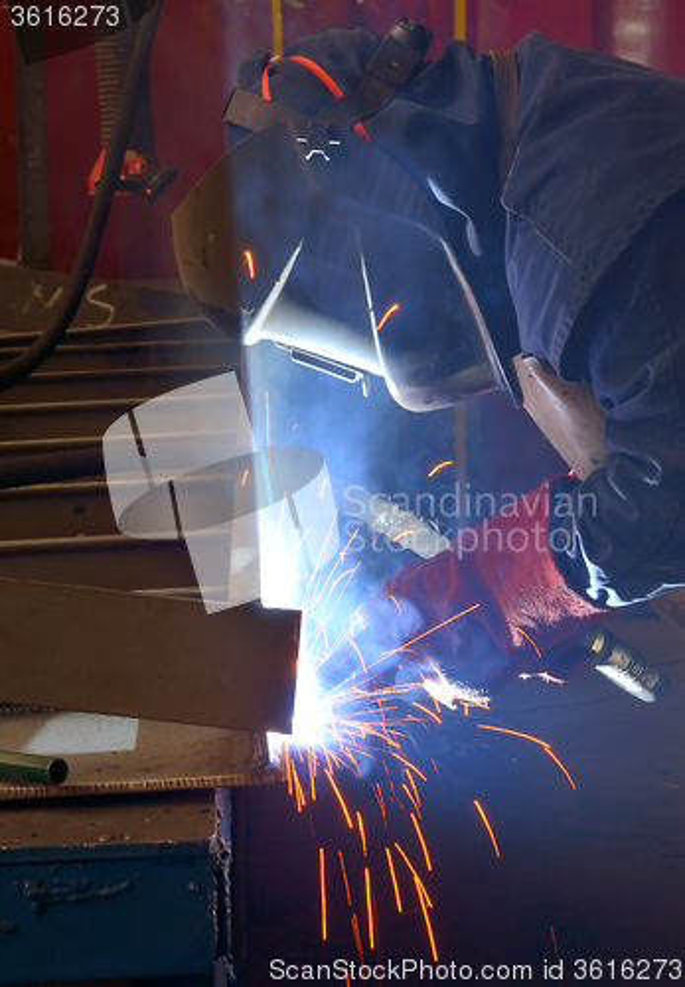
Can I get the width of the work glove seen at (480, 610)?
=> 14.0 cm
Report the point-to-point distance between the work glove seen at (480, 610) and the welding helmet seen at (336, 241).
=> 36.2 cm
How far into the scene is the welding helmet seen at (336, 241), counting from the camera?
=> 89.5 cm
